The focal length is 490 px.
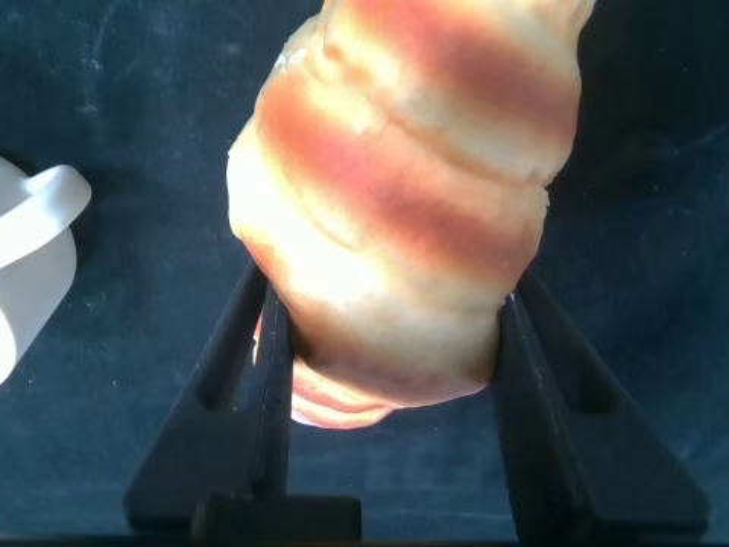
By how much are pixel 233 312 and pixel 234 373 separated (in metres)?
0.016

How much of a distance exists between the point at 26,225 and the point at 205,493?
0.063 metres

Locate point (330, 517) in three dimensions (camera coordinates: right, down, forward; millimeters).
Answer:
(-5, 33, 67)

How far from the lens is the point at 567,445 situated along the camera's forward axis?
0.081m

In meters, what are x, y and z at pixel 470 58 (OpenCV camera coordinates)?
(0.017, -0.036, 0.083)

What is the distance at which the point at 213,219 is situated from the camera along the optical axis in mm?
124

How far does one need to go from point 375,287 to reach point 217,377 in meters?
0.035

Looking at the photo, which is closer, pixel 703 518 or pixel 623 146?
pixel 703 518

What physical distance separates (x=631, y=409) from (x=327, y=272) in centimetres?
6.1

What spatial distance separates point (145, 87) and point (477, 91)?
0.068 meters

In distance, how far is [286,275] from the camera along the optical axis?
10.5 centimetres

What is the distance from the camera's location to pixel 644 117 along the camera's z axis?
11.5 centimetres

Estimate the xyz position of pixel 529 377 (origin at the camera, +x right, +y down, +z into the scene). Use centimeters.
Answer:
(3.2, 2.0, 9.5)

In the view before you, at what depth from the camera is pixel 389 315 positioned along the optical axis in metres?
0.101

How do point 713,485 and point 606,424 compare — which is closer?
point 606,424

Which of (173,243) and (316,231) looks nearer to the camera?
(316,231)

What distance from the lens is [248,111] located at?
0.348ft

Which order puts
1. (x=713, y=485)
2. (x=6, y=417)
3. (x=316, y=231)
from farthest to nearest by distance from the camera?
(x=713, y=485) → (x=6, y=417) → (x=316, y=231)

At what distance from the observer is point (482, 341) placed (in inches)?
4.33

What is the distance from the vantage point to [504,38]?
0.272ft

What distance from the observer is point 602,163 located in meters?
0.122

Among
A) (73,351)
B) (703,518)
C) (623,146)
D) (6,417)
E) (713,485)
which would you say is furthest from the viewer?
(713,485)

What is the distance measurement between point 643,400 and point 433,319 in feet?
0.377
